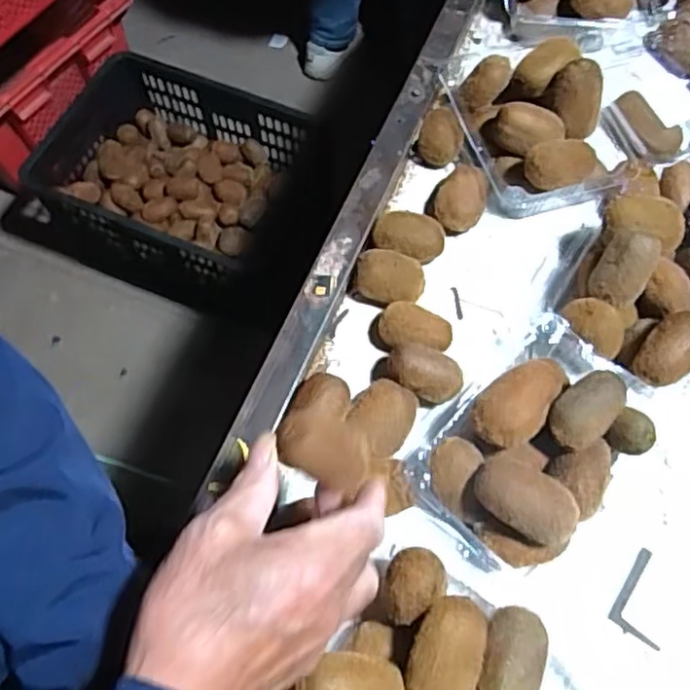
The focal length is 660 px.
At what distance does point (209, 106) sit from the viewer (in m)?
1.30

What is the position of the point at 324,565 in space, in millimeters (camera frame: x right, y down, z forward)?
(-8, 97, 305)

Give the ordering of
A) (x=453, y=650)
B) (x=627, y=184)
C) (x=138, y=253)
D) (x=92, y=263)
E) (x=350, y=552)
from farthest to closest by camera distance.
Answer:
(x=92, y=263)
(x=138, y=253)
(x=627, y=184)
(x=453, y=650)
(x=350, y=552)

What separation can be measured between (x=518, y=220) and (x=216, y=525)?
38.9 cm

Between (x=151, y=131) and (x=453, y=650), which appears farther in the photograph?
(x=151, y=131)

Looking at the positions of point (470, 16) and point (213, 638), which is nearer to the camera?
point (213, 638)

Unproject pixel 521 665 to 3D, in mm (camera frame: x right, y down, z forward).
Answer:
(103, 184, 398)

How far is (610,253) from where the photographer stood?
48.1 cm

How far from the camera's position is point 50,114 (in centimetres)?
132.9

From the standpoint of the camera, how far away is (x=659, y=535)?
1.576 ft

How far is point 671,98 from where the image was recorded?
623mm

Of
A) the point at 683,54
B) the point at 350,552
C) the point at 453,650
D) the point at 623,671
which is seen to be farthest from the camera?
the point at 683,54

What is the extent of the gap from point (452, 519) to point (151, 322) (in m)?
1.06

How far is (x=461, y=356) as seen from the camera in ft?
1.75

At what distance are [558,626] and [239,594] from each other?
0.27 metres

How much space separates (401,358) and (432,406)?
0.176ft

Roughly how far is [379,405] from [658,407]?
213 mm

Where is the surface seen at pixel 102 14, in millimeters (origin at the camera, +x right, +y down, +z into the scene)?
(-485, -665, 1310)

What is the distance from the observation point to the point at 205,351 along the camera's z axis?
134.9 centimetres

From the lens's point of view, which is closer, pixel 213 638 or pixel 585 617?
pixel 213 638

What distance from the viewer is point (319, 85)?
1607 mm

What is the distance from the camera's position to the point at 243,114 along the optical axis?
4.193 ft

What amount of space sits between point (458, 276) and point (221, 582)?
34.3 cm
